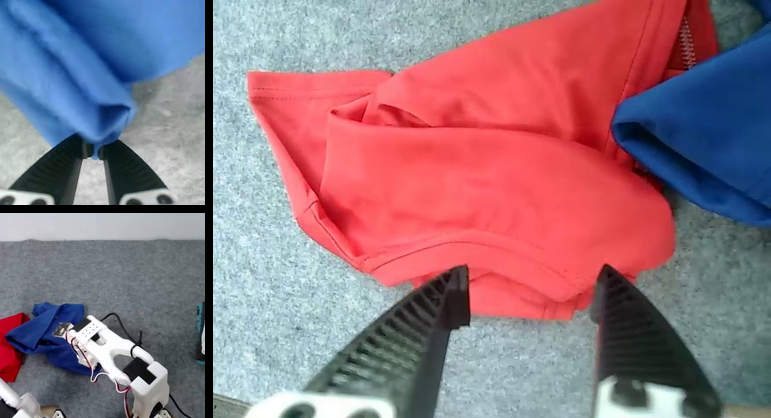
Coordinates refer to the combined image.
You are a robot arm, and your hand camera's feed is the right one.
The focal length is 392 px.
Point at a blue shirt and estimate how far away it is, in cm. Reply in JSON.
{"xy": [710, 121], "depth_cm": 17.5}
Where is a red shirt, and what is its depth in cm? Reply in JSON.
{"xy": [501, 174], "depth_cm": 21.8}
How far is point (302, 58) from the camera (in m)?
0.269
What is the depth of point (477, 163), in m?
0.221
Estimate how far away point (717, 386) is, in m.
0.238
